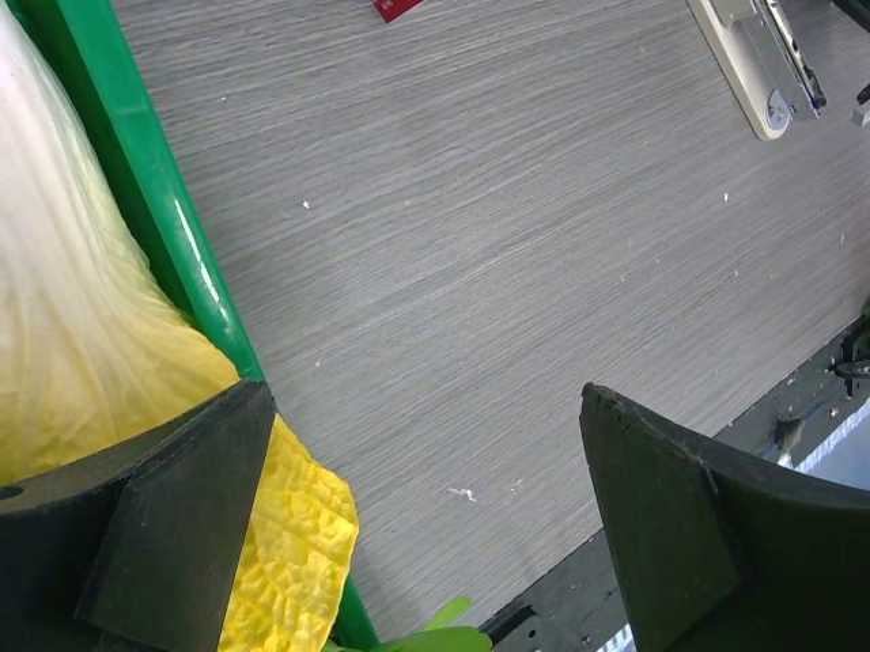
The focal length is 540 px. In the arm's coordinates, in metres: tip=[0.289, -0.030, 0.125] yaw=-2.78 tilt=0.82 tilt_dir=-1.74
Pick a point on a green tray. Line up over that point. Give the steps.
Green tray: pixel (76, 33)
Going straight down, the gripper lands at: (308, 325)
Offset right in the picture ≈ -0.076 m
Offset up in the picture ≈ 0.095 m
Picture right, in the arm's axes = (cos(yaw), sin(yaw)) = (cos(-2.78), sin(-2.78)) = (-0.935, -0.354)
Picture up, in the arm's axes = (-sin(yaw), cos(yaw)) = (0.354, -0.935)
Move = offset right × picture right + offset up × picture up = -0.076 × (-0.935, -0.354) + 0.095 × (0.354, -0.935) = (0.105, -0.062) m
New position = tip + move = (0.289, -0.030) + (0.105, -0.062) = (0.394, -0.092) m
Distance to move = √(0.105² + (-0.062)²) = 0.122 m
Lined up already (within 0.02 m)? 0.122 ≥ 0.02, so no
